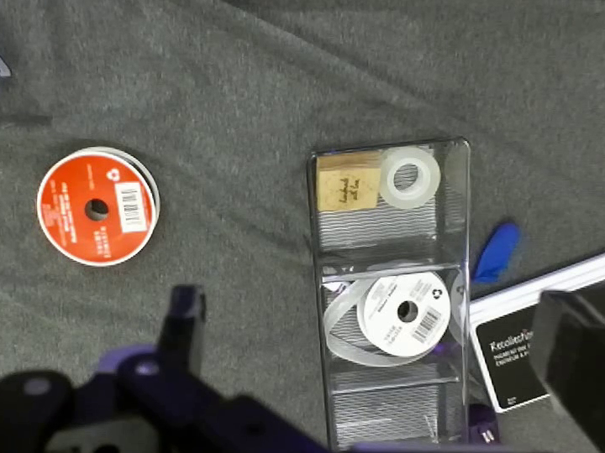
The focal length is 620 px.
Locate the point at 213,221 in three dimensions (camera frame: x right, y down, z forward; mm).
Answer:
(-79, -5, 543)

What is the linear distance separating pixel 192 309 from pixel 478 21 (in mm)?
449

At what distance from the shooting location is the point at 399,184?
544 mm

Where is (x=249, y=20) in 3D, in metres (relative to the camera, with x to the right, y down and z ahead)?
(-0.042, -0.162, 0.487)

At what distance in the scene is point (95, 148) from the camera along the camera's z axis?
511 millimetres

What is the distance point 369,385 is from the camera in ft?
1.982

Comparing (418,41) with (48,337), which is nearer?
(418,41)

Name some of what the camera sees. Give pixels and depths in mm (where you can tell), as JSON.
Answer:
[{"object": "red ribbon spool", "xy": [97, 206], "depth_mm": 520}, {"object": "white ribbon spool", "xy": [407, 313], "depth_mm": 578}, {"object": "clear three-compartment tray", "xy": [383, 418]}]

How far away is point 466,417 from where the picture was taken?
61.9 centimetres

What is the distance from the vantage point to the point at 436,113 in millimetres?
533

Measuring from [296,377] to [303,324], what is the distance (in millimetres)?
58

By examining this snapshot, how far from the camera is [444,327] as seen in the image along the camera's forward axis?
1.922 ft

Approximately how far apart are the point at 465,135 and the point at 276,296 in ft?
0.720

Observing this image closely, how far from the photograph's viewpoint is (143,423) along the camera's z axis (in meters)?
0.105

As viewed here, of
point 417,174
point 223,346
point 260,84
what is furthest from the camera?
point 223,346

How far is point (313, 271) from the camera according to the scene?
1.861ft

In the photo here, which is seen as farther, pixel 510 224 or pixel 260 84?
pixel 510 224

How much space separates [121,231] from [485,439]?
0.409 meters
